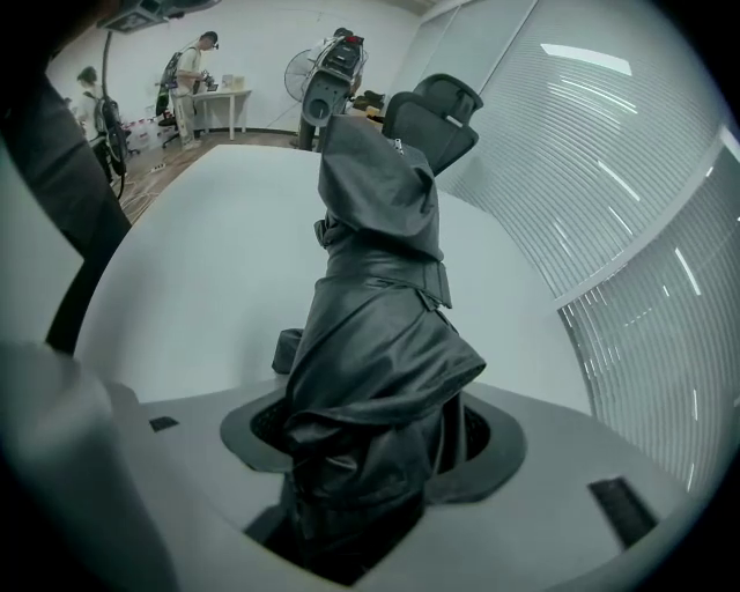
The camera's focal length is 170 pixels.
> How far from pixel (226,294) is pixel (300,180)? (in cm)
26 centimetres
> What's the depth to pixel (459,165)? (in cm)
81 centimetres
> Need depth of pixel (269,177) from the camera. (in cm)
27 centimetres
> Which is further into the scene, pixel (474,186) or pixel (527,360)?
pixel (474,186)
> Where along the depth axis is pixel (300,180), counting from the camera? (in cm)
29 centimetres
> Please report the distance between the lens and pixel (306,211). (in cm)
26 centimetres
